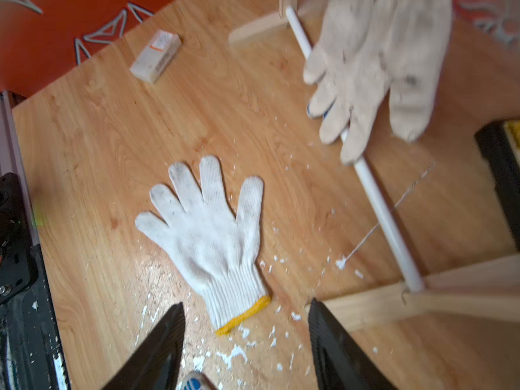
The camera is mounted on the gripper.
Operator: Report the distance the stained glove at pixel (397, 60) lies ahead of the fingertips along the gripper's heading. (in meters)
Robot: About 0.127 m.
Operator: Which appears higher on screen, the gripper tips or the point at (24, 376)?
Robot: The gripper tips.
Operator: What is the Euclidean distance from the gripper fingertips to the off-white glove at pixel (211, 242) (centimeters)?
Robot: About 19.5 cm.
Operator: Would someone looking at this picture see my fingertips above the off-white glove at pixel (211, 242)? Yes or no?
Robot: No.
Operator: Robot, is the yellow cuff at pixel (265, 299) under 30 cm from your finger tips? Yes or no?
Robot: Yes.
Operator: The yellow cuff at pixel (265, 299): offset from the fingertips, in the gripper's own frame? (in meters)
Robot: 0.019 m to the right, then 0.123 m down, then 0.104 m forward.
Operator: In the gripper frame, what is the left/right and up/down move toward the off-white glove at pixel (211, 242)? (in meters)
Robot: 0.048 m to the left, then 0.096 m down.
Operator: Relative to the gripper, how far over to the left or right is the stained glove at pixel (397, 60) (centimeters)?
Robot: 11.3 cm to the right.
